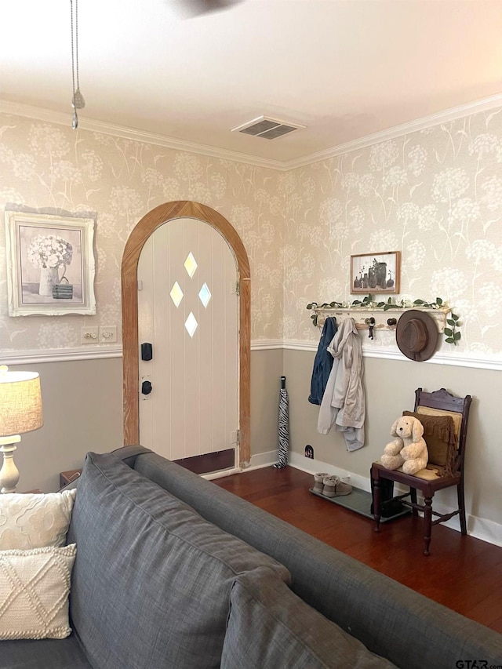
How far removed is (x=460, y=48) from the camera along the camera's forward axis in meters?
2.51

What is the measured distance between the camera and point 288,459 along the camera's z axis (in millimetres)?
4664

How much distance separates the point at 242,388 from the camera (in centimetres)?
442

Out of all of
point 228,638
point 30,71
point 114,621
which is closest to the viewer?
point 228,638

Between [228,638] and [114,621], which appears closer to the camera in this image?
[228,638]

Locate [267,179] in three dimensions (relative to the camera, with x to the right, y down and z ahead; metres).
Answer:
(0.14, -1.36, 4.49)

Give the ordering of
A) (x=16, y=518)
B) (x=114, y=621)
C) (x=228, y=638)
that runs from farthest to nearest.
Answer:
1. (x=16, y=518)
2. (x=114, y=621)
3. (x=228, y=638)

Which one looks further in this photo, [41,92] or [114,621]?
[41,92]

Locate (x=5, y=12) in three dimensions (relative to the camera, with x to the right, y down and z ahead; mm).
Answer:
(-1042, -1363, 2178)

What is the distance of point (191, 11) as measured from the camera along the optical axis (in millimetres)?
2160

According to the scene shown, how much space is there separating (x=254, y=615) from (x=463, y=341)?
2.70 m

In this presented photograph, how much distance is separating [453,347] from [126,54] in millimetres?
2571

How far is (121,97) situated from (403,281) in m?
2.22

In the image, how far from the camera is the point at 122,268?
3689 mm

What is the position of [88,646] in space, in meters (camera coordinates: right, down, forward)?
(-0.48, 0.91, 1.51)

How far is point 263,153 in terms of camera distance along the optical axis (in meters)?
4.27

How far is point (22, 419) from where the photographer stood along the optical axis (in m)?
2.25

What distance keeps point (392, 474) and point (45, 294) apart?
8.22 feet

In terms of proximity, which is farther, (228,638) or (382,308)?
(382,308)

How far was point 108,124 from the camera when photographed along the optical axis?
355cm

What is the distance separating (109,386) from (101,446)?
1.41ft

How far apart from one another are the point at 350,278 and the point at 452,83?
1.54 meters

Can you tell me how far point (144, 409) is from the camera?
3.85 m
